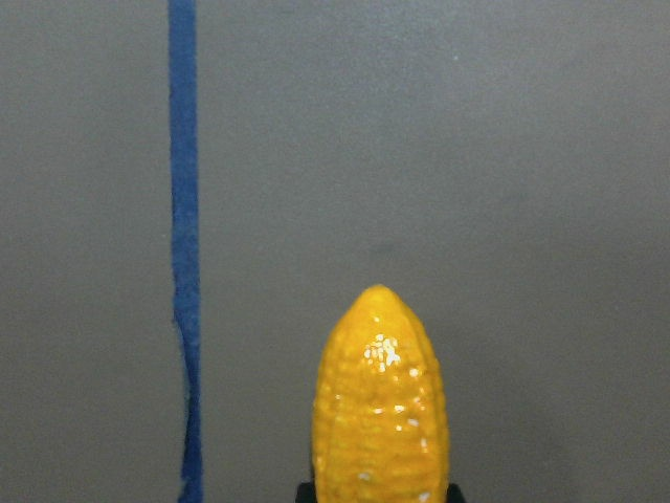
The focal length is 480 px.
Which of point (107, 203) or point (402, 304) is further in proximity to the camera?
point (107, 203)

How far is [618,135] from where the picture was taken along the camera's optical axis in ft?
0.55

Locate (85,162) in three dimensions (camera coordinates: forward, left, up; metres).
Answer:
(0.177, 0.092, 0.032)

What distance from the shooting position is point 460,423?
17.2 centimetres

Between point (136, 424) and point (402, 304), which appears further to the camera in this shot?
point (136, 424)

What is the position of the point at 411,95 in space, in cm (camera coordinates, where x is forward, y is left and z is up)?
(17.2, -2.7, 5.5)

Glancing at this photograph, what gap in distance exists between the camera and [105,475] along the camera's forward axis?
17.7cm

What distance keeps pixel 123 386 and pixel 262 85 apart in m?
0.12

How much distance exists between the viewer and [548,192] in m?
0.17

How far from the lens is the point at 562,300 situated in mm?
170

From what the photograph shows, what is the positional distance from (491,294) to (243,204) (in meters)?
0.09

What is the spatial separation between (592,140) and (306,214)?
0.10 metres

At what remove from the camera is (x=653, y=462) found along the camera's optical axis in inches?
6.65

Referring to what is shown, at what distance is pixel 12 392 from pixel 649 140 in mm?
247

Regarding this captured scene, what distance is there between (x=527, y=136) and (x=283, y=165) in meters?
0.09

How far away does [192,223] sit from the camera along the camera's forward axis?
0.17 m

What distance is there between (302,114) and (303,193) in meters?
0.03

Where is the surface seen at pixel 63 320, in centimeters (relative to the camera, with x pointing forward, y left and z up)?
(17.7, 10.0, -2.6)

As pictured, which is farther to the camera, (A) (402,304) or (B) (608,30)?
(B) (608,30)

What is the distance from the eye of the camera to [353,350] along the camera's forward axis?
0.431ft

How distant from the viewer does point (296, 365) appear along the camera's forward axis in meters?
0.17
